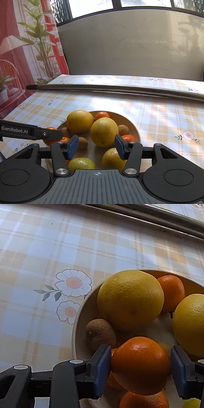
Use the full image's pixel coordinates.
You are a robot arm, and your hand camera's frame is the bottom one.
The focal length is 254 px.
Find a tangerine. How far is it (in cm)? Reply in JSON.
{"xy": [140, 364], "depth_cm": 13.1}
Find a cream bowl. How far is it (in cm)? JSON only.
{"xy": [78, 322], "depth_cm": 20.1}
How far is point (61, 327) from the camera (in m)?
0.224
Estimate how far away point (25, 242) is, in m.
0.274
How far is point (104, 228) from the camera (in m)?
0.347
